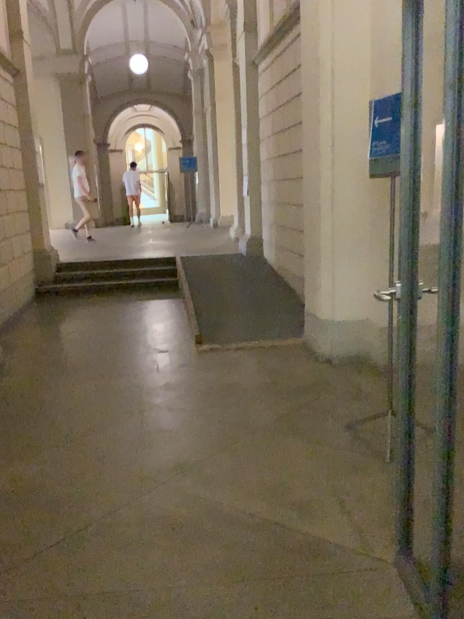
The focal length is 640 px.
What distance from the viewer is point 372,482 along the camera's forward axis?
3.05 m

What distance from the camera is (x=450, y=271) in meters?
1.77

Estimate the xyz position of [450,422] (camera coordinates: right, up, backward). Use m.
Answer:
(0.61, -0.32, -1.81)

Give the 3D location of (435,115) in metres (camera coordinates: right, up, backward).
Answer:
(0.57, 0.55, -1.84)

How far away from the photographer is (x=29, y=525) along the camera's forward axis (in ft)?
9.00

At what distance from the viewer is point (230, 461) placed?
10.9ft

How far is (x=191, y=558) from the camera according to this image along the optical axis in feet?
8.09

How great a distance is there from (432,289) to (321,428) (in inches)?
81.3

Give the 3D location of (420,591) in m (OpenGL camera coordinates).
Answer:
(0.64, -0.96, -2.19)

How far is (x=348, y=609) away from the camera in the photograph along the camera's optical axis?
2147 mm

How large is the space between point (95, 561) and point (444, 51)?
211 centimetres

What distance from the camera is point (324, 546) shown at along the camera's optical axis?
253 centimetres

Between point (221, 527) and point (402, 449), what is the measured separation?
871 millimetres

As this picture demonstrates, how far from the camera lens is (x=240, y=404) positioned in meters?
4.20

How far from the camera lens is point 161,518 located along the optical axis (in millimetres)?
2763

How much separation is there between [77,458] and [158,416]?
2.37 ft
